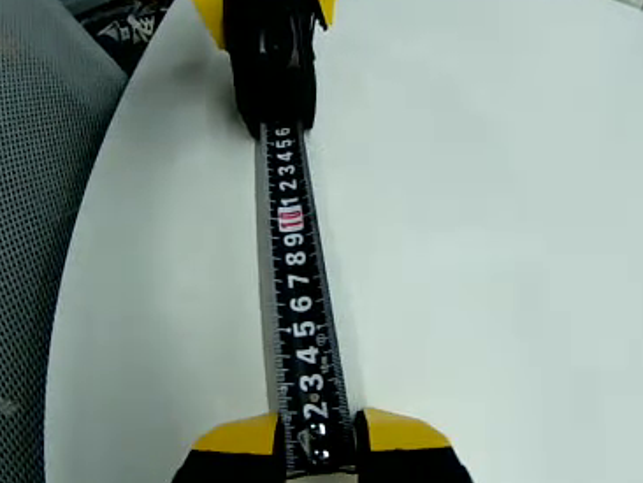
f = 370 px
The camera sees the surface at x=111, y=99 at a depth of 0.260 meters.
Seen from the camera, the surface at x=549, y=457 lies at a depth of 0.109 meters.
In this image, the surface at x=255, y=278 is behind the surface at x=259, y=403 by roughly 0.030 meters.
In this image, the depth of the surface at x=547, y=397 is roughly 0.123 meters.
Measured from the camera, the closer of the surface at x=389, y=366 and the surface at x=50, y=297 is the surface at x=389, y=366.
